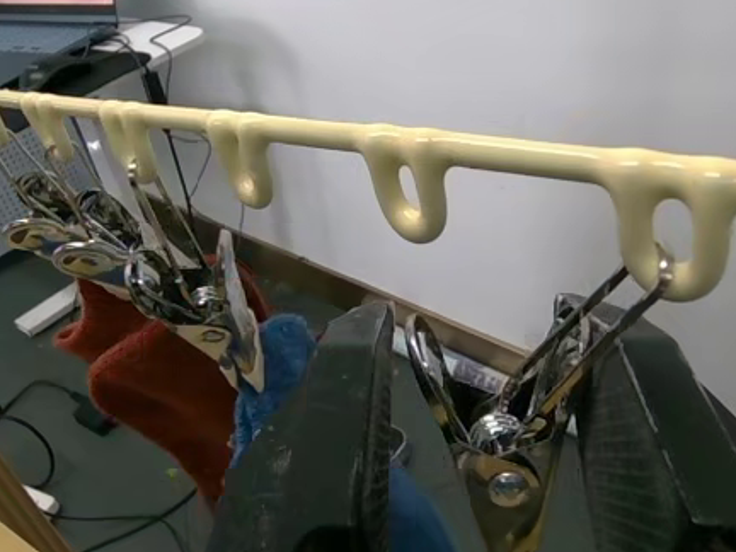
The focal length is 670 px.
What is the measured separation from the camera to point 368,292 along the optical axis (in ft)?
4.614

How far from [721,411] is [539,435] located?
0.077 ft

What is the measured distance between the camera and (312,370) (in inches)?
3.21

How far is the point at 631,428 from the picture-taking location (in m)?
0.072

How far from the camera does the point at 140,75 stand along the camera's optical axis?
105.4 cm

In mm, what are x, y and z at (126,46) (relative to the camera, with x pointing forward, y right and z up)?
(1110, -398, 379)

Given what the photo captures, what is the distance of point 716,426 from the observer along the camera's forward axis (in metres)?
0.067

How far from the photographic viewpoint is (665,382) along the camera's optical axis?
0.237ft

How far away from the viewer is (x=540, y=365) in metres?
0.089

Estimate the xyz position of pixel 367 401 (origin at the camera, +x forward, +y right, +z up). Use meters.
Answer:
(0.073, 0.000, -0.014)

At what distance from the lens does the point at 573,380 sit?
0.088m

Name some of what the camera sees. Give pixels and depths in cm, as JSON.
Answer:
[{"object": "free metal clip", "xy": [510, 457], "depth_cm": 8.8}]
